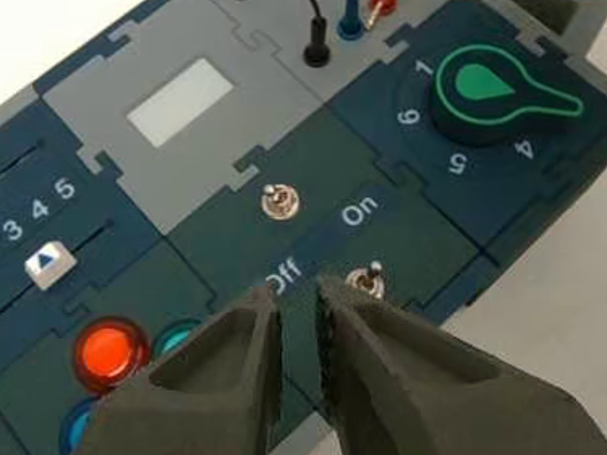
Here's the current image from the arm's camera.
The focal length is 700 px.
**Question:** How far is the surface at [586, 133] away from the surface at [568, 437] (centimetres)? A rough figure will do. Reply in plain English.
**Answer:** approx 28 cm

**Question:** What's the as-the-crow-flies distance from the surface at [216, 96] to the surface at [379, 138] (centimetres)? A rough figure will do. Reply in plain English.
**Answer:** It comes to 8 cm.

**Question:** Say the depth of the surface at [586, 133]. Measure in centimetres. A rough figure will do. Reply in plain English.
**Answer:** About 33 cm.

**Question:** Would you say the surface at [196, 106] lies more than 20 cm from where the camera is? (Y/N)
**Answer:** Y

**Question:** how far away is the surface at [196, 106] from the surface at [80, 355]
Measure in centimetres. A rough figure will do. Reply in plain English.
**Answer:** The distance is about 13 cm.

